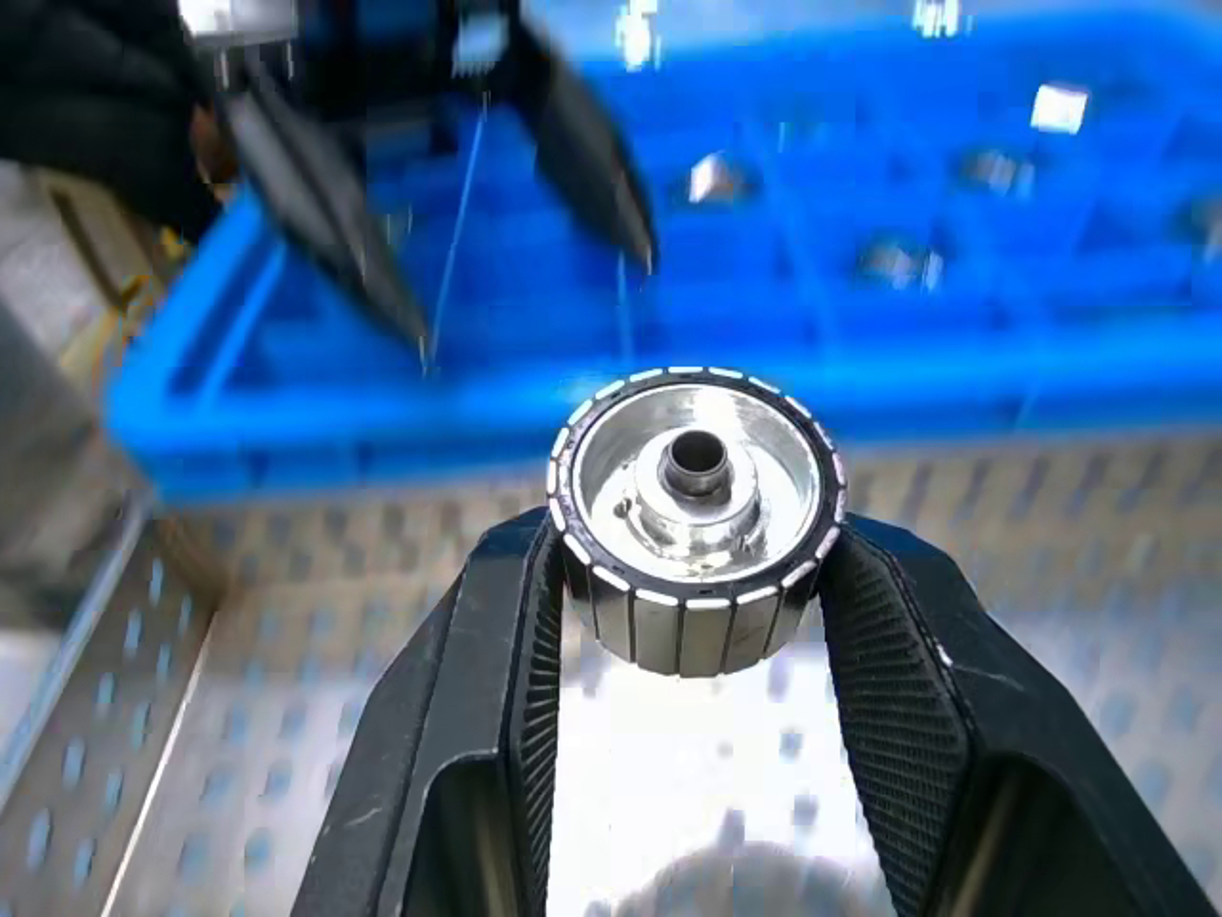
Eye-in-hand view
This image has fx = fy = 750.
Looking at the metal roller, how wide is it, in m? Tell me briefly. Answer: Roughly 0.033 metres.
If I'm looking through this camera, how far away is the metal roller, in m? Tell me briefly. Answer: Somewhere near 0.084 metres.
